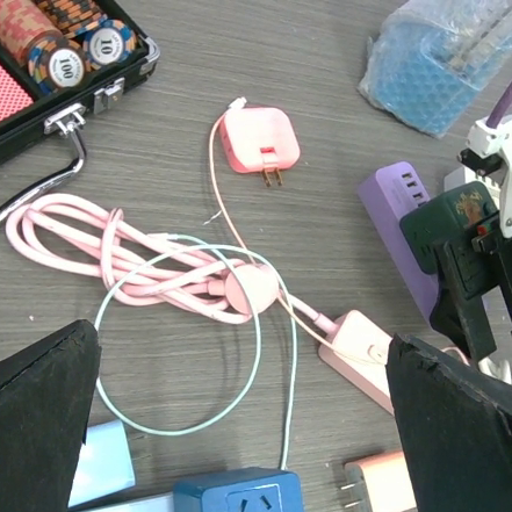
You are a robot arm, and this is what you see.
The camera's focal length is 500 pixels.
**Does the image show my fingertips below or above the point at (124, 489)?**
above

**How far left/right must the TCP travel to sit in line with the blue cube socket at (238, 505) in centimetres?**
left 0.5

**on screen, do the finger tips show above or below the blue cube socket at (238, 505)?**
above

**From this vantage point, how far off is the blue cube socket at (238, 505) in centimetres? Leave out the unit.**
26.5

